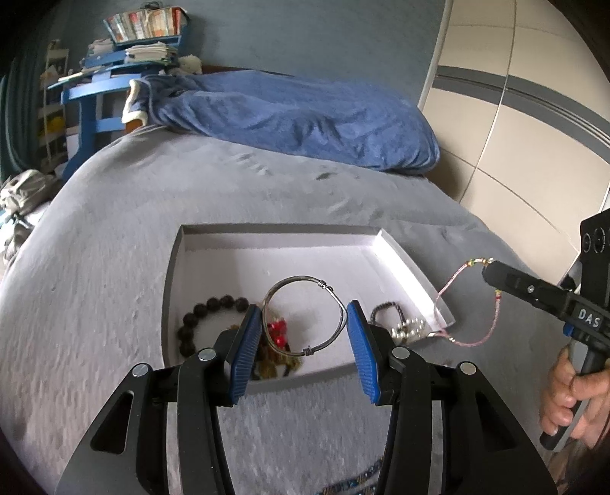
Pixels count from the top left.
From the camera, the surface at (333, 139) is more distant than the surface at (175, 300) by 67.2 cm.
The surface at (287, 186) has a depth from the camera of 50.0 cm.
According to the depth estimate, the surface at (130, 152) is 44.5 cm from the camera.
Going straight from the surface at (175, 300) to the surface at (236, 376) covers 15.5 cm.
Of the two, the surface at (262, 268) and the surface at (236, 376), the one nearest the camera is the surface at (236, 376).
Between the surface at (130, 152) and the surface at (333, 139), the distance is 73.4 cm.
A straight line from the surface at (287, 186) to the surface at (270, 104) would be 55.1 cm long.
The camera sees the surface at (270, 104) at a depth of 80.3 cm.
